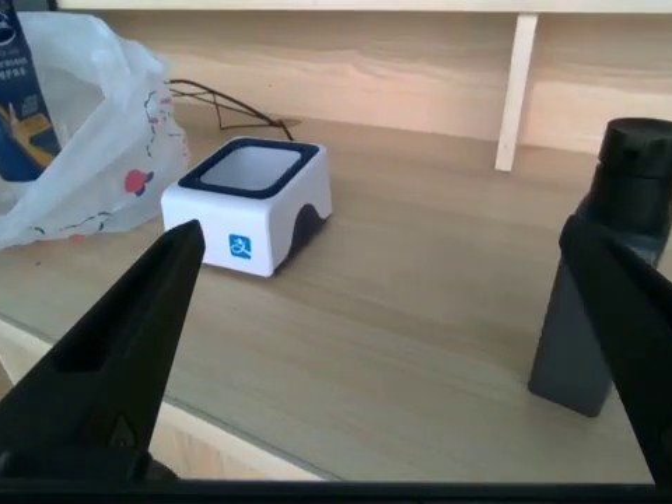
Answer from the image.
> in the picture how much farther away pixel (283, 123) is than pixel (326, 416)
About 44.6 cm.
> Need depth of pixel (587, 409) from the camera.
About 21.4 cm.
> Could you check if pixel (346, 324) is closer to the camera than 60 cm? Return a boolean.
True
> Depth of pixel (101, 206) from the viewer?
About 38.0 cm.
> From the camera, how far is pixel (30, 129)?
About 44.7 cm.
> Along the viewing direction, how far away is pixel (93, 46)?
About 48.8 cm.
